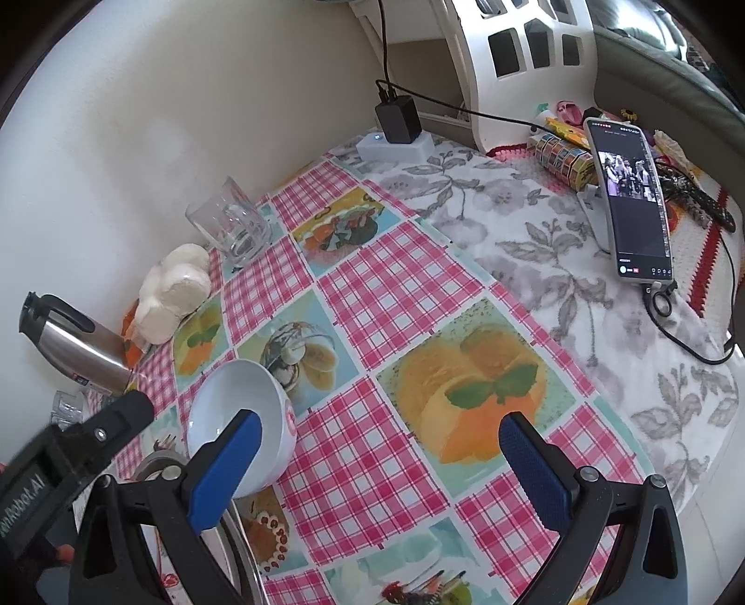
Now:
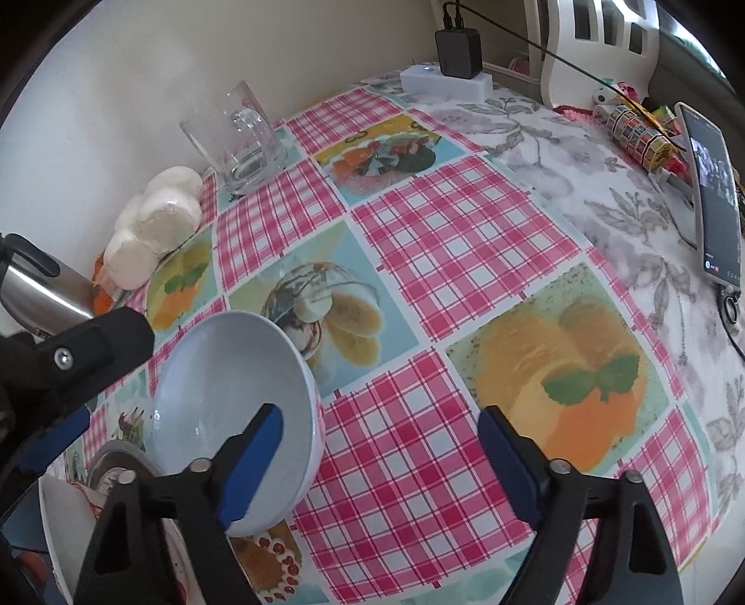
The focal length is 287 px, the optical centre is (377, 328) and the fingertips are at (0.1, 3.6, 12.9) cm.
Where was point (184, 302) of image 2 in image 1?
[204, 354]
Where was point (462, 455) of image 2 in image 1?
[389, 446]
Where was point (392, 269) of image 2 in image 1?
[343, 323]
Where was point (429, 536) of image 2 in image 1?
[370, 506]
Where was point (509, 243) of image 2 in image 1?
[425, 293]
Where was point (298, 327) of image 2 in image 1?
[284, 368]
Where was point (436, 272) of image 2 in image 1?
[372, 322]
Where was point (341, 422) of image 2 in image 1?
[312, 429]
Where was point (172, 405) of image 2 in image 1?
[198, 430]
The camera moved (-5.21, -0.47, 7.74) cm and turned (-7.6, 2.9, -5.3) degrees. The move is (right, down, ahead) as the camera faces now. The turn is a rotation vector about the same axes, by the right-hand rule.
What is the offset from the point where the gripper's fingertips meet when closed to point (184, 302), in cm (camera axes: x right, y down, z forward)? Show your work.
Match in image 1: (204, 354)
Lens distortion: too large to triangulate
Estimated depth ~ 22.7 cm
Right of the camera ~ -18.4 cm
Down from the camera ~ -2.4 cm
From the fingertips = (right, down, depth) - fingertips = (-18.4, -2.4, 22.7) - (0.1, 3.6, 12.9) = (-18.5, -6.0, 9.8) cm
If I closed now, would that point be between the fingertips? no
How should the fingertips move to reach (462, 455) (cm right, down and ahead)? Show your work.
Match in image 1: (389, 446)
Lens distortion: too large to triangulate
Estimated depth ~ 13.3 cm
Right of the camera ~ 4.4 cm
Down from the camera ~ 6.6 cm
From the fingertips = (right, down, depth) - fingertips = (4.4, 6.6, 13.3) - (0.1, 3.6, 12.9) = (4.3, 3.0, 0.4) cm
If I closed now, would that point be between the fingertips? no
